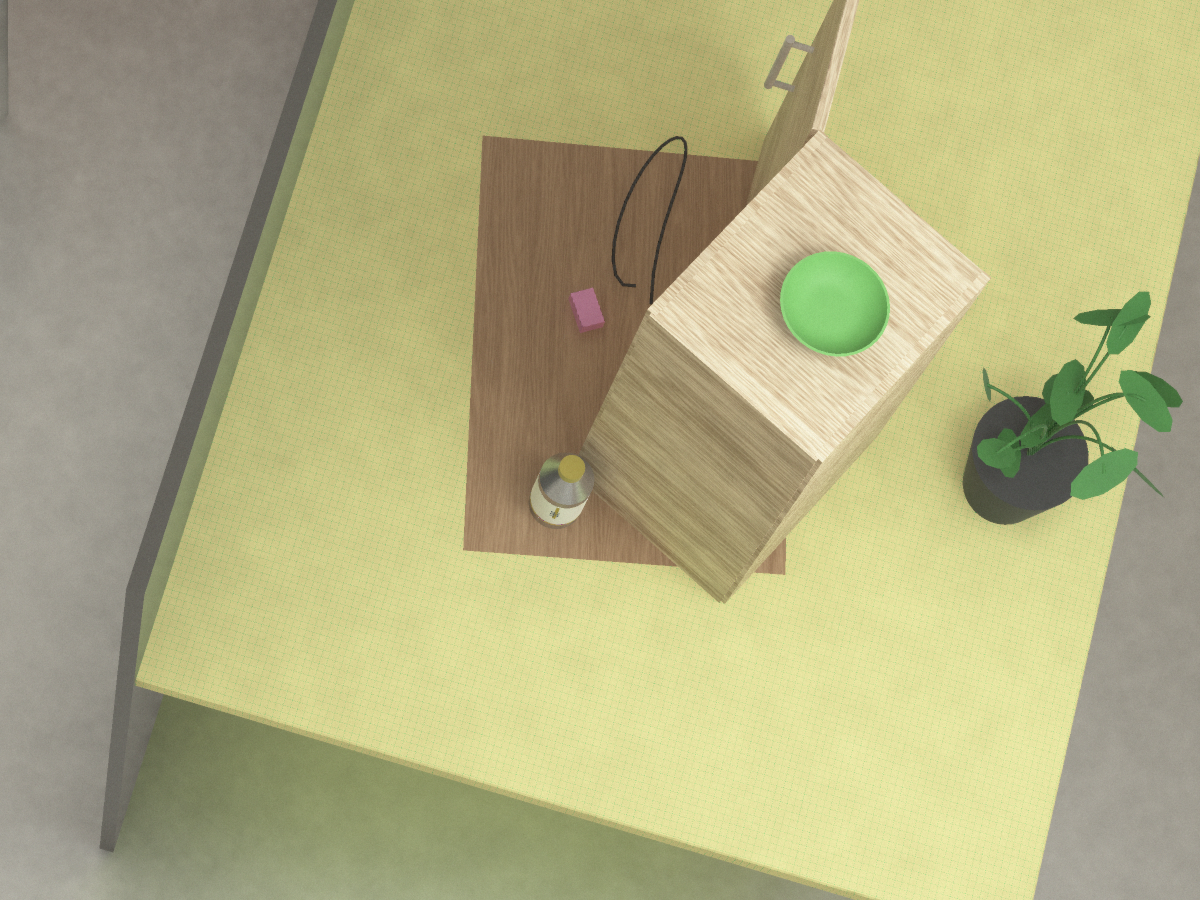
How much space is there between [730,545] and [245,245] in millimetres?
661

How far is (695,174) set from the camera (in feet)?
14.395

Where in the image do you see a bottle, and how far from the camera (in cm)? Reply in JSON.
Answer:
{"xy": [561, 490], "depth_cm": 411.2}

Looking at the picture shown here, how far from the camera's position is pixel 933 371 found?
4.354 metres

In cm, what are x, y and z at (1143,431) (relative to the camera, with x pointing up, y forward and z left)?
(2.8, 538.2, -82.5)

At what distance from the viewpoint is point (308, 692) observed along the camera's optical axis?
4.106 meters

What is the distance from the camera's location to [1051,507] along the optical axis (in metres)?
4.183

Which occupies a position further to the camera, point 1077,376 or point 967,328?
point 967,328

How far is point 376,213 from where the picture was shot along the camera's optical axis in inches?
169.53

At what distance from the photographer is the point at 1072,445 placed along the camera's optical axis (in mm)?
4212

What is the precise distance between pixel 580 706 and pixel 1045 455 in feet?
2.055

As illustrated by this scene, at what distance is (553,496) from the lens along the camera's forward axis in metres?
4.120

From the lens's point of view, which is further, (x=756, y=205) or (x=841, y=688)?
(x=841, y=688)

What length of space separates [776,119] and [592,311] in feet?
1.070

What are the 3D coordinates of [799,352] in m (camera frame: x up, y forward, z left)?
(0.103, 3.742, -0.211)

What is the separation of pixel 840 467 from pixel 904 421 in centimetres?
23.9

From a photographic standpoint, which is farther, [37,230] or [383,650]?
[37,230]

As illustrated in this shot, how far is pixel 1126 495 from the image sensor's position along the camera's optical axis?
534.5 centimetres
